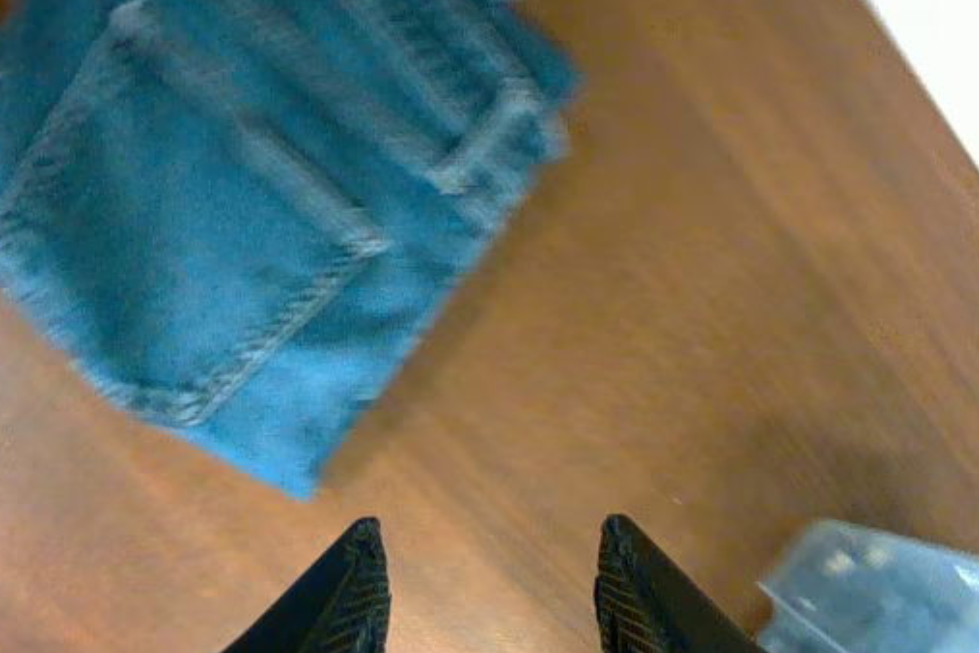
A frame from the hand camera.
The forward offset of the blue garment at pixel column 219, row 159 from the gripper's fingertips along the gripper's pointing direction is 216 mm.
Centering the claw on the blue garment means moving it 126 mm left and 16 mm up.
